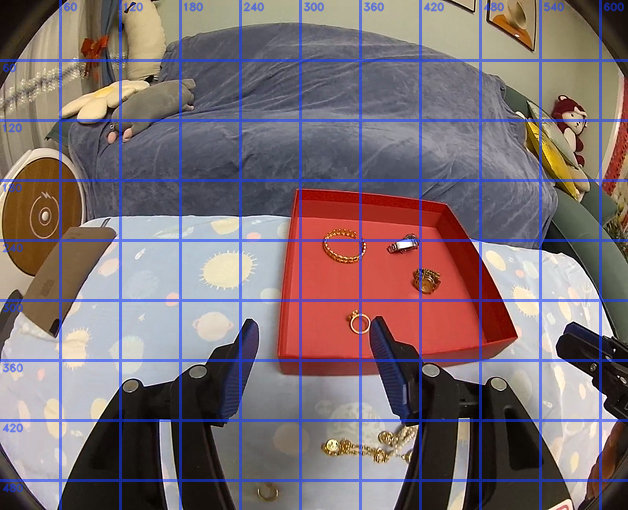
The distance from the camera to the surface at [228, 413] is 65 mm.
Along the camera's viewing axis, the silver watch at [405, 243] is 309 mm out.
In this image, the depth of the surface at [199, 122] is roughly 710 mm.
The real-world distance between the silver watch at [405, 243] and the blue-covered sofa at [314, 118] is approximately 673 mm.
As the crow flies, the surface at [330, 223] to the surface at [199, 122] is 736 mm.
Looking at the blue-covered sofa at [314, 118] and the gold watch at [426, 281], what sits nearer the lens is the gold watch.
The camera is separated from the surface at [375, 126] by 754 mm.
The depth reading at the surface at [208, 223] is 332 mm.
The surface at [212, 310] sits 239 mm from the camera.
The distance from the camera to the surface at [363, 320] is 247 mm.
